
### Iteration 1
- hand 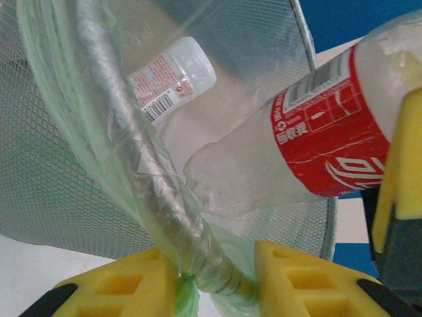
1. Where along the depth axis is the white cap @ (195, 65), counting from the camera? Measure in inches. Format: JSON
{"answer_in": 9.2}
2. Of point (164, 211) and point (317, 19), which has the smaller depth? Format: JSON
{"answer": "point (164, 211)"}
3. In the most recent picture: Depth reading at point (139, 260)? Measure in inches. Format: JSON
{"answer_in": 3.0}

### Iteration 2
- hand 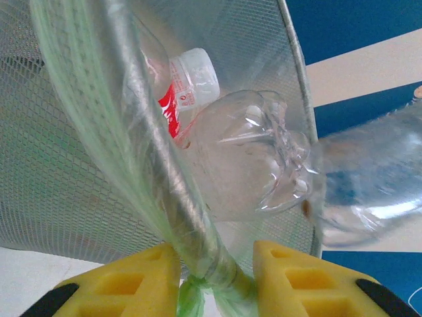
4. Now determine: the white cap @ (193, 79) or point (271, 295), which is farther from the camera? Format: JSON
{"answer": "white cap @ (193, 79)"}
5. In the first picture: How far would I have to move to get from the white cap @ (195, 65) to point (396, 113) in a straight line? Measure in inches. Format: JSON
{"answer_in": 7.2}
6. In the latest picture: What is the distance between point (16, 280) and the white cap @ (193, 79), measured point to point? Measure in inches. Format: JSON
{"answer_in": 10.6}
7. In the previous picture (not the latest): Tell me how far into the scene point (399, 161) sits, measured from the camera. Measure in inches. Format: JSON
{"answer_in": 2.9}
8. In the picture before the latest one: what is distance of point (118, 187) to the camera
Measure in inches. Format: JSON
{"answer_in": 2.7}
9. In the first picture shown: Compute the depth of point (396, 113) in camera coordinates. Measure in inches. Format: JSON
{"answer_in": 3.1}
